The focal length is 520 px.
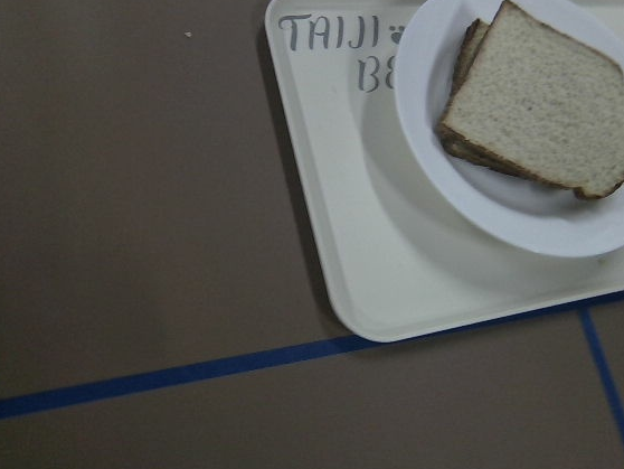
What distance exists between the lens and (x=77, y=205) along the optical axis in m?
0.32

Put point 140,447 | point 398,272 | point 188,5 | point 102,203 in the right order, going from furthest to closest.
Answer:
point 188,5, point 398,272, point 102,203, point 140,447

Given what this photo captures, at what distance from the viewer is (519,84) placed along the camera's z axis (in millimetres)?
362

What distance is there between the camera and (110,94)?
0.34m

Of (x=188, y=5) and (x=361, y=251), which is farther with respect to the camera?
(x=188, y=5)

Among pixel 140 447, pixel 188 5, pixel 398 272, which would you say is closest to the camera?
pixel 140 447

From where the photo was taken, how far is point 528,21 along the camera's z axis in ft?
1.20

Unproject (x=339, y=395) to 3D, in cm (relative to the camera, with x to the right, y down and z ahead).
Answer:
(1.7, 9.8, 31.9)

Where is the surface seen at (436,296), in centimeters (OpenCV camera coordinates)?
(8.4, 4.1, 34.8)

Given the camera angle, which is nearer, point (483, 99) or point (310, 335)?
point (310, 335)

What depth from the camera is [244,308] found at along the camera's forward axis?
32.3 cm

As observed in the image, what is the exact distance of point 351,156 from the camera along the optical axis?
36.5 cm

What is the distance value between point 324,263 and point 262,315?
0.05 m

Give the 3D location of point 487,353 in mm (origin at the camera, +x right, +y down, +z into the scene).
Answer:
(117, 79, 346)

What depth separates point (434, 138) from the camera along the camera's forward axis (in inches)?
14.34

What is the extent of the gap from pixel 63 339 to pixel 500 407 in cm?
27.1

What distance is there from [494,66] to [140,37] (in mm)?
247

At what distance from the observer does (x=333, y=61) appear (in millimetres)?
386

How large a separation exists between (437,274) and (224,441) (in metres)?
0.17

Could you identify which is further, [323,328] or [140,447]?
[323,328]

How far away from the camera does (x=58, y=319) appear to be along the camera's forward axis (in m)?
0.30

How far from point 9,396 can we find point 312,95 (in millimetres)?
263

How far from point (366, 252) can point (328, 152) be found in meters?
0.07
